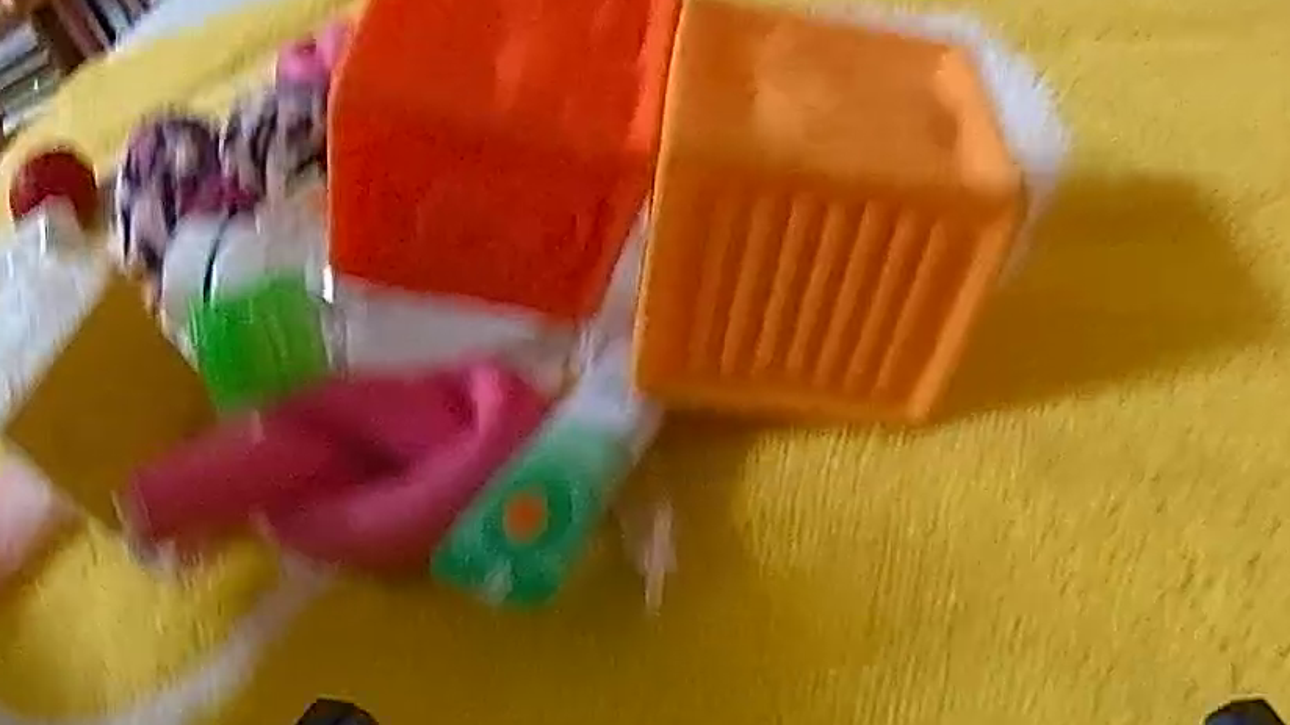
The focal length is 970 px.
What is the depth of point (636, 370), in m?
0.158
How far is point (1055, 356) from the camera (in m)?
0.174
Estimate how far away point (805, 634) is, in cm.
14.8
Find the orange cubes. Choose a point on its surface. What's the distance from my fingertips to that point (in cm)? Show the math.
Where the fingertips would meet: at (792, 699), depth ≈ 12.9 cm
Orange cubes: at (678, 162), depth ≈ 12.6 cm
Ahead = object depth − fingertip depth = 12.6 − 12.9 = -0.3 cm
Right of the fingertips ≈ -1.5 cm
Down from the fingertips ≈ -7.3 cm
Distance = √(ahead² + right² + down²) = √((-0.3)² + (-1.5)² + (-7.3)²) = 7.5 cm
